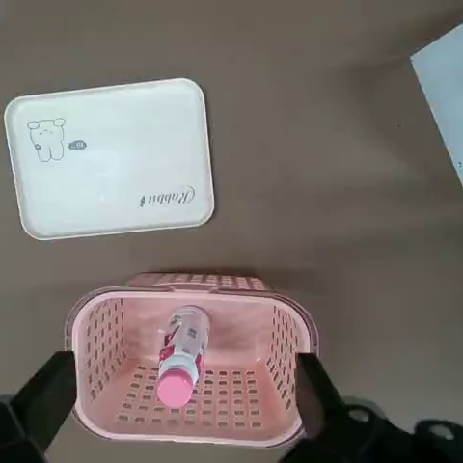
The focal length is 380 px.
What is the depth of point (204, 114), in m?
0.56
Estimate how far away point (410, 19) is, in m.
0.54
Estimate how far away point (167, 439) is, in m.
0.47
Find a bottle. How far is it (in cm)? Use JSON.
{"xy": [179, 358], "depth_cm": 43.9}
